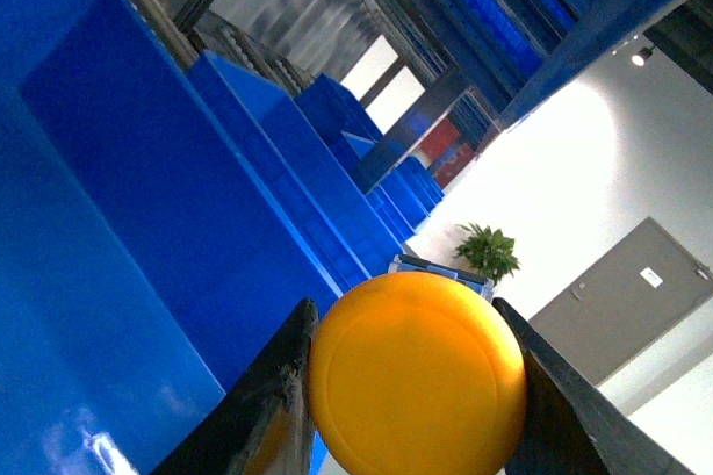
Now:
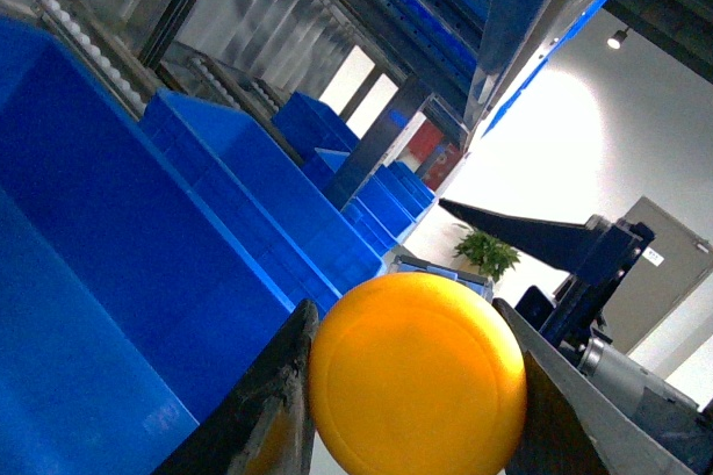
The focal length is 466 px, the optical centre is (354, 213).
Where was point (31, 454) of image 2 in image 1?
[68, 402]
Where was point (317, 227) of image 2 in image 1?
[341, 209]
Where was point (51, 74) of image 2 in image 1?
[107, 20]
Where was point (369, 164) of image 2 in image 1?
[396, 153]
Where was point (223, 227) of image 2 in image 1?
[269, 193]
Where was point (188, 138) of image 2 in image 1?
[230, 103]
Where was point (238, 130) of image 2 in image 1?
[272, 103]
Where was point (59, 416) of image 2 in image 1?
[94, 367]
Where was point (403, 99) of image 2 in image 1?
[439, 90]
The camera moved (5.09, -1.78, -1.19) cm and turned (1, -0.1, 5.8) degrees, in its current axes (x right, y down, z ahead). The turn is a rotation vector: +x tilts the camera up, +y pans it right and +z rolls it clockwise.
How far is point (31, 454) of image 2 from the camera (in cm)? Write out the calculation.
Match in image 1: (68, 402)
Lens distortion: small
Without the rotation = (68, 402) rotated by (-1, 0.1, -5.8) degrees = (88, 440)
Disparity in x = 88 − 31 = 57 px
Pixels from centre = 88 − 354 = -266 px
Depth = (focal length × move right − pixels from centre × move ahead) / disparity = (466 × 5.09 − (-266) × (-1.19)) / 57 = (2371.94 − 316.54) / 57 = 2055.4 / 57 = 36.1 cm
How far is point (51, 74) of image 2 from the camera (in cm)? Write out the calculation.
Match in image 1: (107, 20)
Lens distortion: small
Without the rotation = (107, 20) rotated by (-1, 0.1, -5.8) degrees = (92, 55)
Disparity in x = 92 − 51 = 41 px
Pixels from centre = 92 − 354 = -262 px
Depth = (focal length × move right − pixels from centre × move ahead) / disparity = (466 × 5.09 − (-262) × (-1.19)) / 41 = (2371.94 − 311.78) / 41 = 2060.16 / 41 = 50.2 cm
